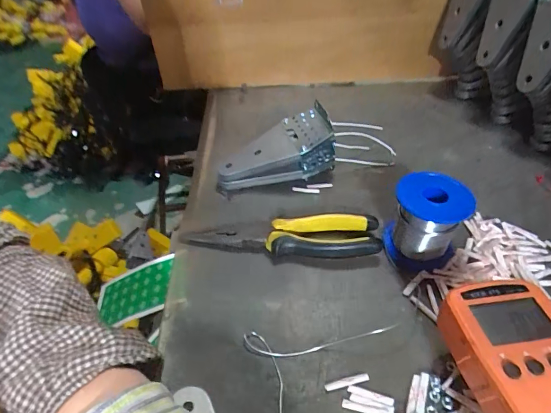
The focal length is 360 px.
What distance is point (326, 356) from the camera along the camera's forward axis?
27.1 cm

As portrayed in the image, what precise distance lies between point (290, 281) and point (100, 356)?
16.2 centimetres

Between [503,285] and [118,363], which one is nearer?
[118,363]

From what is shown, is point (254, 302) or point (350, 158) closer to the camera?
point (254, 302)

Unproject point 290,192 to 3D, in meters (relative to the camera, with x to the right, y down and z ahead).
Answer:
(0.017, -0.016, 0.410)

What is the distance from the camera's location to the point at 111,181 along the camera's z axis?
1961 mm

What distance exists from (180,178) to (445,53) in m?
1.703

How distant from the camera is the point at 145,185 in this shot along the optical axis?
1.924 m

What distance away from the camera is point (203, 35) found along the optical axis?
22.59 inches

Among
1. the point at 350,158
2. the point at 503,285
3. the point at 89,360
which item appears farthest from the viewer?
the point at 350,158

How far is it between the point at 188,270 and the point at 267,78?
0.414 m

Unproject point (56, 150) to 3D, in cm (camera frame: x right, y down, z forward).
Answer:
(-116.4, -29.6, 192.6)

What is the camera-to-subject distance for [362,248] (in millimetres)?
325

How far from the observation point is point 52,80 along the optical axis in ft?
6.666

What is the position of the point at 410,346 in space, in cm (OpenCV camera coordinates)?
(10.3, 10.7, 27.6)

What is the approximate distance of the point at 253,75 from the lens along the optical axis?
2.070ft

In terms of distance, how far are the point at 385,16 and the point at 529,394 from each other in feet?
1.635

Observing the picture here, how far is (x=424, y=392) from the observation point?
24.9 centimetres

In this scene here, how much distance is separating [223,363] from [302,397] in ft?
0.205

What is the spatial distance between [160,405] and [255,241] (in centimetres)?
16.8

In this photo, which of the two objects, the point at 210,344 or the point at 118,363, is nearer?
the point at 118,363

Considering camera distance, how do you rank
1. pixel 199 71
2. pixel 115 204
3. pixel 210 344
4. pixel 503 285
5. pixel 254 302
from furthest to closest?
pixel 115 204, pixel 199 71, pixel 254 302, pixel 210 344, pixel 503 285

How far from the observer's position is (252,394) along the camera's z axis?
254mm
